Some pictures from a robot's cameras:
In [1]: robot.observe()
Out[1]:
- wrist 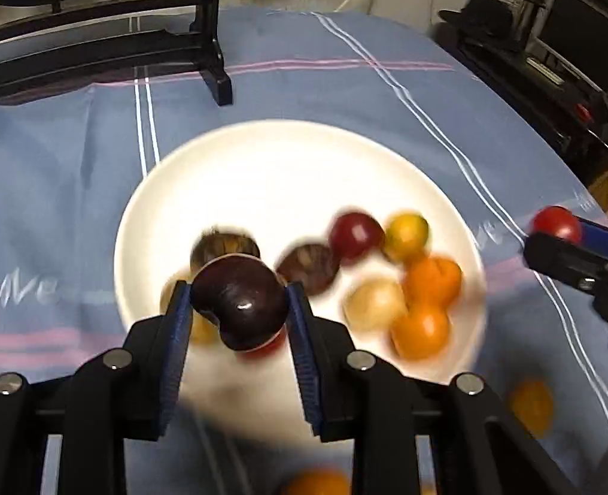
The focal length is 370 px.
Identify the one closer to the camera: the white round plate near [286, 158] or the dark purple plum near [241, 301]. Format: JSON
{"estimate": "dark purple plum"}
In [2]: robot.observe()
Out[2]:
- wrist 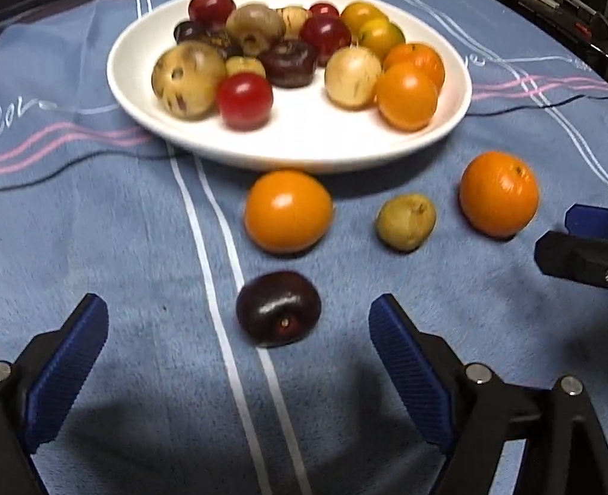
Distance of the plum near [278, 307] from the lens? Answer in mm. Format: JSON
{"estimate_mm": 130}
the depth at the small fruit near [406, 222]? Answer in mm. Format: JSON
{"estimate_mm": 158}
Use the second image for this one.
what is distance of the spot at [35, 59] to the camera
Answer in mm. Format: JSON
{"estimate_mm": 243}
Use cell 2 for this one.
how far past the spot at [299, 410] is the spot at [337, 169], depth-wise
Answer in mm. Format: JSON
{"estimate_mm": 39}
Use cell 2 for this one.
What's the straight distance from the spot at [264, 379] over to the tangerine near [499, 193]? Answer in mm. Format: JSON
{"estimate_mm": 135}
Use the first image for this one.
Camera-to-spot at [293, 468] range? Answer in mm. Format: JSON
{"estimate_mm": 183}
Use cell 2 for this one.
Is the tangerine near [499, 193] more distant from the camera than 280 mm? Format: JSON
{"estimate": false}
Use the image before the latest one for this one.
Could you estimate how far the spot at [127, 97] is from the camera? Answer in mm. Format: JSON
{"estimate_mm": 345}
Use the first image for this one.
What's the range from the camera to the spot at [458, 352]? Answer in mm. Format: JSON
{"estimate_mm": 216}
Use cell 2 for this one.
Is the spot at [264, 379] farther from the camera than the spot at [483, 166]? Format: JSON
{"estimate": false}
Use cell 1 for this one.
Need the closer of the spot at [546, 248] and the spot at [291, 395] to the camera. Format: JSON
{"estimate": "spot at [546, 248]"}
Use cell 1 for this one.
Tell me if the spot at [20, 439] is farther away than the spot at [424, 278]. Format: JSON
{"estimate": false}
